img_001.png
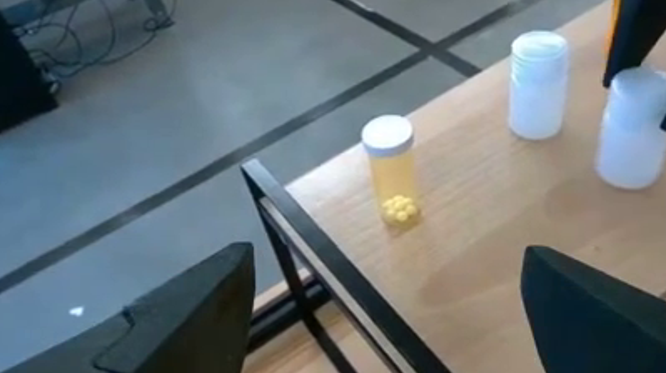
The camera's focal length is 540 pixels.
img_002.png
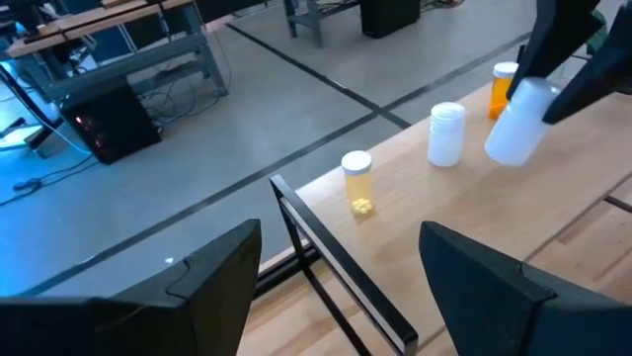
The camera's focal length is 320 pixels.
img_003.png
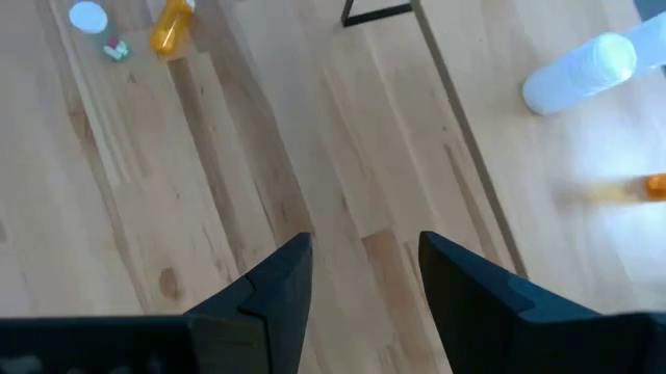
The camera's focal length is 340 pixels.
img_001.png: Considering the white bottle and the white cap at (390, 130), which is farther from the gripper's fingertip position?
The white bottle.
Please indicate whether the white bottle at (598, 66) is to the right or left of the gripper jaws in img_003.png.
Right.
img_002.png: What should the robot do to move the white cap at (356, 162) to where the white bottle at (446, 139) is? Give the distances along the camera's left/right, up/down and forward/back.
Right: 0.096 meters / up: 0.025 meters / forward: 0.042 meters.
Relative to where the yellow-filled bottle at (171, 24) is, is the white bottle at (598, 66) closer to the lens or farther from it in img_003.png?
Closer.
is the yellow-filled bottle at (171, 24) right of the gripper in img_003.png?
No.
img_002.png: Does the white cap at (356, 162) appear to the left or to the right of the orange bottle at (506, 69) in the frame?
Left.
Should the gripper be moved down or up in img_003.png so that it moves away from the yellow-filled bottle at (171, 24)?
Down.
